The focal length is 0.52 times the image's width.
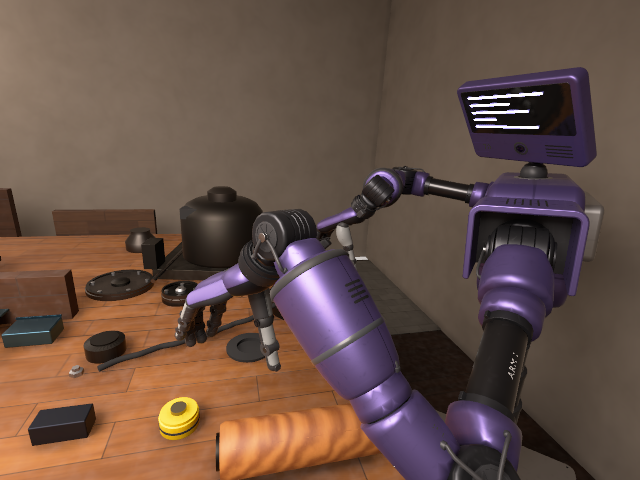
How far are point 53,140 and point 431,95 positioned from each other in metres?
3.322

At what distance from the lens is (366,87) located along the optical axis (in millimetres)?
3621

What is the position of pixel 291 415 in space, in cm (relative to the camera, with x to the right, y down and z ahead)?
(-6.2, 38.2, 74.7)

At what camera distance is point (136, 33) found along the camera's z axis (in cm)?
298.8

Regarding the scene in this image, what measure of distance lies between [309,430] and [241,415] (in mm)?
239

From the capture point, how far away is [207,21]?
3.089m

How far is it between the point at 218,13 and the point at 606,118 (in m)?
3.078

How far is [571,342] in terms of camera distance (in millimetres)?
1698

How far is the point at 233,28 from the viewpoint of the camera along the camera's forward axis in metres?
3.156

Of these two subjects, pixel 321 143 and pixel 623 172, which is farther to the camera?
pixel 321 143

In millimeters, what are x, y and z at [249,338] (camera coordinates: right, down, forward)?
(-241, 336, 1172)

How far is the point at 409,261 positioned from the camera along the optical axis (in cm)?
321.1

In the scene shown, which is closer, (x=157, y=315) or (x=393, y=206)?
(x=157, y=315)

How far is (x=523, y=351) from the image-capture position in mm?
599

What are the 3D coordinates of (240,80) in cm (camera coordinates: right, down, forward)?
(-76.4, -153.4, 330.4)

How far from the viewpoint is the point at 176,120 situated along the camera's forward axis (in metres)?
3.275

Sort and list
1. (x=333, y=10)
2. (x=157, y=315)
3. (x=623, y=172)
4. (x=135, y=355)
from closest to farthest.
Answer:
(x=135, y=355)
(x=157, y=315)
(x=623, y=172)
(x=333, y=10)

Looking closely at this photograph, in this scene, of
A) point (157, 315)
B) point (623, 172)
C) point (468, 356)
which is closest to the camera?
point (157, 315)

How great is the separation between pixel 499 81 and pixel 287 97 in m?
2.873

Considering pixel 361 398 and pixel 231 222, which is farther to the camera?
pixel 231 222

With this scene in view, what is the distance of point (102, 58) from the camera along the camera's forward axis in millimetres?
2984

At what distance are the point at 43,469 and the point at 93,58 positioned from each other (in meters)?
3.343

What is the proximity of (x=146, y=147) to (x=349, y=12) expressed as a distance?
7.750 feet
